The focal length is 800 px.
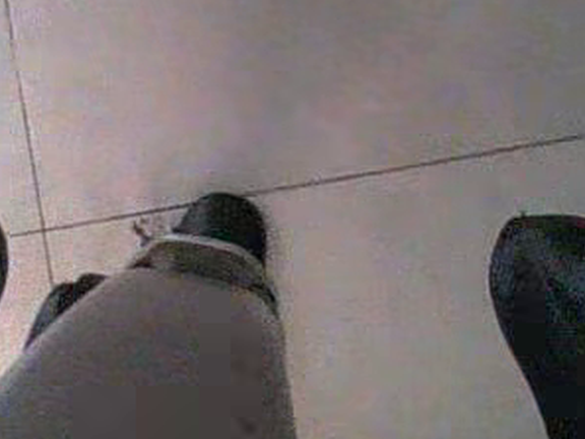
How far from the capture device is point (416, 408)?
630 mm

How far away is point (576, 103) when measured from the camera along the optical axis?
2.047ft

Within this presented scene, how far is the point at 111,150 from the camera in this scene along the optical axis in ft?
1.969

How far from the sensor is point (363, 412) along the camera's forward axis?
0.629 meters

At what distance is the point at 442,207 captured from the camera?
621 millimetres

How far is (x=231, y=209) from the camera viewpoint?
1.948ft

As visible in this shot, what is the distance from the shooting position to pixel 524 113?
621 millimetres

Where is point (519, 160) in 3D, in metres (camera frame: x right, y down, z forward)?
(0.169, -0.046, 0.623)

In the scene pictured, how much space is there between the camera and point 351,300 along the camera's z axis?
0.622 m

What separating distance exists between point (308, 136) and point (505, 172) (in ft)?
0.493

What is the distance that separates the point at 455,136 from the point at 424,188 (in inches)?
1.78

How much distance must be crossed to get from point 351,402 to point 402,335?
6.4 cm

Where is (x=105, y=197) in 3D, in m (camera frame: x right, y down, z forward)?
(-0.144, -0.017, 0.603)

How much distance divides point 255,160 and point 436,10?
17.8 cm

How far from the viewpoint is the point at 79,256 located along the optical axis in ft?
1.985

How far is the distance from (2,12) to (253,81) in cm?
20.1

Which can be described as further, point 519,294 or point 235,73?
point 235,73

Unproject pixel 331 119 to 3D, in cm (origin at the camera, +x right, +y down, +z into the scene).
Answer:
(2.9, -7.7, 61.0)

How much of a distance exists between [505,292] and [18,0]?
566 millimetres
